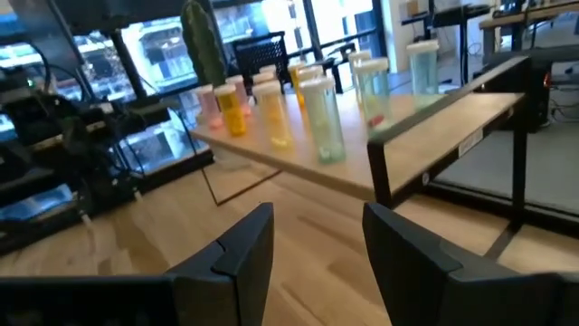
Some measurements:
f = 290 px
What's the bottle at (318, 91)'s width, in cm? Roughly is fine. 2 cm
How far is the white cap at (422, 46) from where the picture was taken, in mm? 258 mm
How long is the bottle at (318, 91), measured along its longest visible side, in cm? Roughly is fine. 6 cm
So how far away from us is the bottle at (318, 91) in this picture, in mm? 215 mm
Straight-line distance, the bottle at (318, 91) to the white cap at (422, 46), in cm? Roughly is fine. 12 cm
